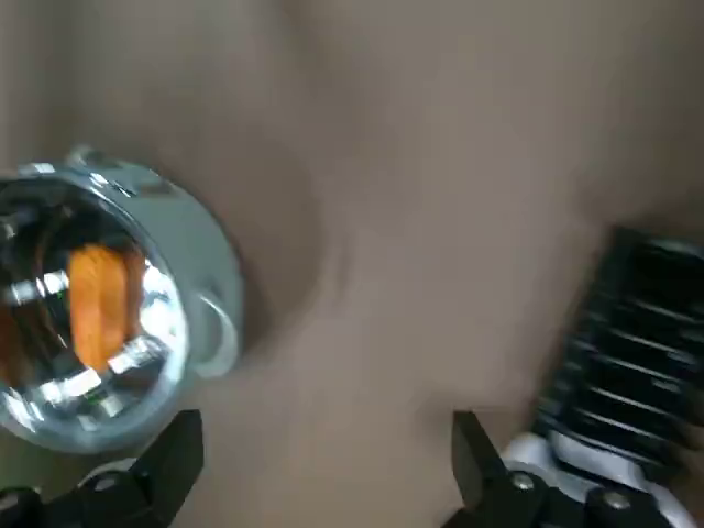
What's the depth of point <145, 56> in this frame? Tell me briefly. Its depth is about 43.7 cm.
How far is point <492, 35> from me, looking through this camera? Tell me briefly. The depth is 39.0 cm.
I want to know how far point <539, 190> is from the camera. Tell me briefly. Around 40.9 cm.
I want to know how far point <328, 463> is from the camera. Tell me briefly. 50.2 cm.
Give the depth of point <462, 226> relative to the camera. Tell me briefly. Around 42.7 cm.
